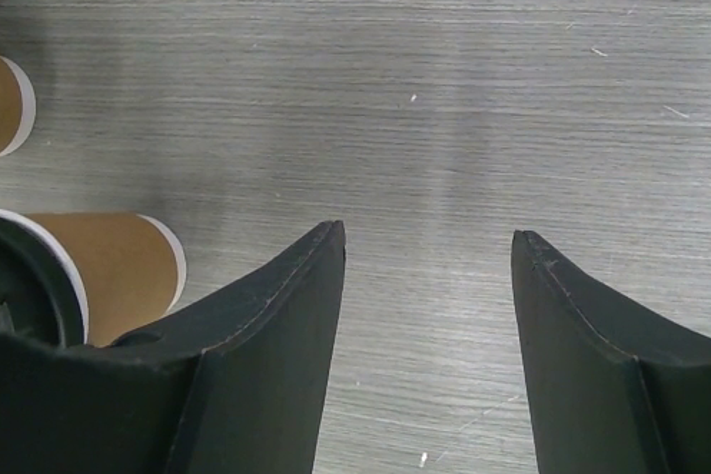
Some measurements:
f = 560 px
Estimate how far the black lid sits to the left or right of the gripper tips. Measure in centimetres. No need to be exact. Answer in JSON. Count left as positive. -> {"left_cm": 15}
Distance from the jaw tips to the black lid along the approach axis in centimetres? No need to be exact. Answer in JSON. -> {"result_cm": 2}
